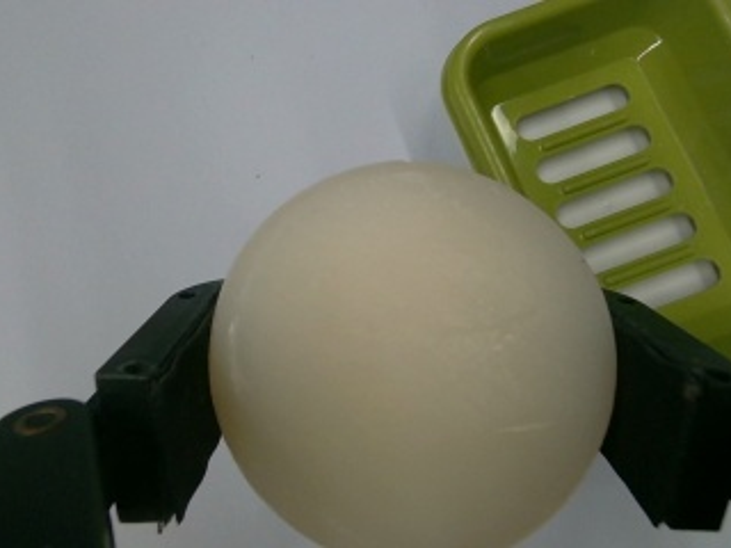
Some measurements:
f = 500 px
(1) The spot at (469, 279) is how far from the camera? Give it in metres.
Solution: 0.069 m
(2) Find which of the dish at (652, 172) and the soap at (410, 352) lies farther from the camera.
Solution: the dish
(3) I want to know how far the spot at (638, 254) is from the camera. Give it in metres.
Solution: 0.174 m
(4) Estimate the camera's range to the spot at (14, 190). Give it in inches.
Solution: 7.7 in
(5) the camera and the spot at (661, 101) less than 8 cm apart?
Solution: no
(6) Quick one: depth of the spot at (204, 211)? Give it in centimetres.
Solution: 18.9 cm
